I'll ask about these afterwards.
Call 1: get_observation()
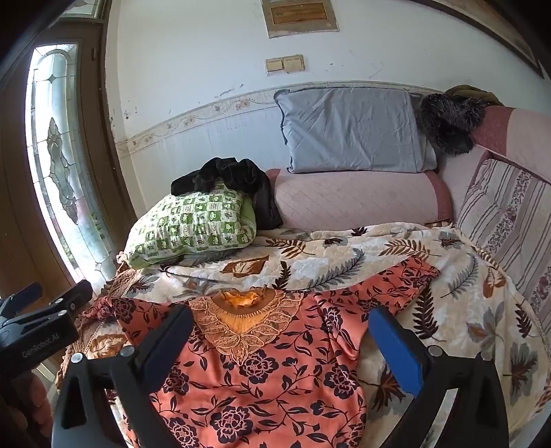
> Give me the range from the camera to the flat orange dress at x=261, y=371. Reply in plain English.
It's roughly 33 cm from the lens.
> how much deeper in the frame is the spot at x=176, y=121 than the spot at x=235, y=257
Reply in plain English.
It's 20 cm deeper.
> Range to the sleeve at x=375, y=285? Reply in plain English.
Around 49 cm.
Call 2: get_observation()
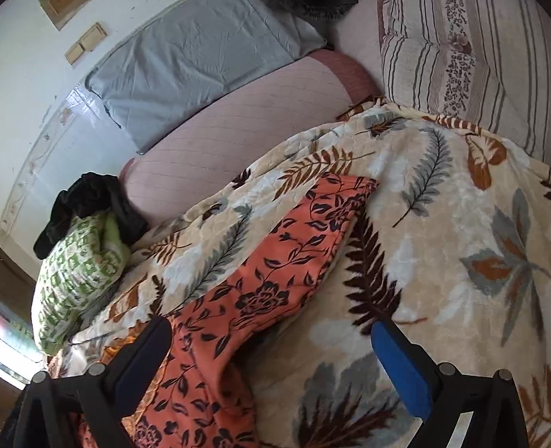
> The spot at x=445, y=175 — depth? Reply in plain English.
Roughly 30 cm from the viewpoint.
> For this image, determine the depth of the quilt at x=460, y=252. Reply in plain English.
Depth: 21 cm.
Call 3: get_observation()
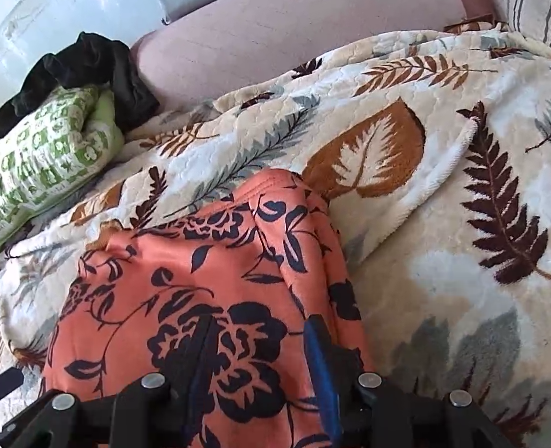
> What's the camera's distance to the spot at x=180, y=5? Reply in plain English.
Maybe 51 cm.
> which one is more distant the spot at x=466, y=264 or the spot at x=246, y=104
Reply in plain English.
I think the spot at x=246, y=104.
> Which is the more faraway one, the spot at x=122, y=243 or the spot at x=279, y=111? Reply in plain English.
The farther one is the spot at x=279, y=111.
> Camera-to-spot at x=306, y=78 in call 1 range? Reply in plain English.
I'd estimate 72 cm.
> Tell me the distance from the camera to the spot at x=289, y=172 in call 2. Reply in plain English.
49 cm.
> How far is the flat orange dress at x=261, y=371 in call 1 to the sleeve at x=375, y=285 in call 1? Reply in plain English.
roughly 34 cm
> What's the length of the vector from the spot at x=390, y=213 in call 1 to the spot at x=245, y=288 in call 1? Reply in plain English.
Around 55 cm, point to point.
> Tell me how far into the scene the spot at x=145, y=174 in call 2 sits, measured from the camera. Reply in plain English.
It's roughly 56 cm from the lens.
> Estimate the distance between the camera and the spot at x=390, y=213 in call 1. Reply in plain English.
About 68 cm from the camera.
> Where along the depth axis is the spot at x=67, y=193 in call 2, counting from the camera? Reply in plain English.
The spot at x=67, y=193 in call 2 sits about 53 cm away.
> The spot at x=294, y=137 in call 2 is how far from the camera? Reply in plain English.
Depth: 54 cm.
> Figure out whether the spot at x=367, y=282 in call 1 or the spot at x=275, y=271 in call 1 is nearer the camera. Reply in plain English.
Closer: the spot at x=367, y=282 in call 1
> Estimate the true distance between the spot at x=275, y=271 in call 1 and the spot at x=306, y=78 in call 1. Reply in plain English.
83 cm or so.
